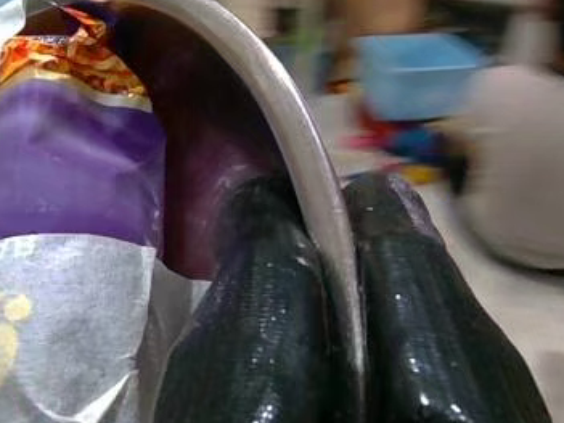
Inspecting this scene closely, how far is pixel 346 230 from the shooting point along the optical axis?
0.248 ft

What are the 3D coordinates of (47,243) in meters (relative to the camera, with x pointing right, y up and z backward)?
(-0.036, -0.005, -0.101)

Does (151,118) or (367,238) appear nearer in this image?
(367,238)

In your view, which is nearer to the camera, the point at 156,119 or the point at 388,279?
the point at 388,279

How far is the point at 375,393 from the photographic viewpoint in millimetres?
63

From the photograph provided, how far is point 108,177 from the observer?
111 mm

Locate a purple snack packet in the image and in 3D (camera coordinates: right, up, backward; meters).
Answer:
[63,211], at (-0.035, 0.000, -0.105)

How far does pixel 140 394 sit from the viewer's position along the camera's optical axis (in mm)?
97

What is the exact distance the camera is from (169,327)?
0.11m

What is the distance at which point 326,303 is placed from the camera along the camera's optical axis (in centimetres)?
6.9

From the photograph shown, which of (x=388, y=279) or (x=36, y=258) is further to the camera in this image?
(x=36, y=258)

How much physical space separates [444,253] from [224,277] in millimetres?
25

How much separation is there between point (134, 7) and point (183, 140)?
0.086 feet

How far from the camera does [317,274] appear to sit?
70 mm

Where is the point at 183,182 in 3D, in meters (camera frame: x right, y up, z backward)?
(-0.018, 0.006, -0.123)

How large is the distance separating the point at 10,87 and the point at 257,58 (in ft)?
0.17

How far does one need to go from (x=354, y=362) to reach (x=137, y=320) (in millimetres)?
47

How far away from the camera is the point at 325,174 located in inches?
3.21
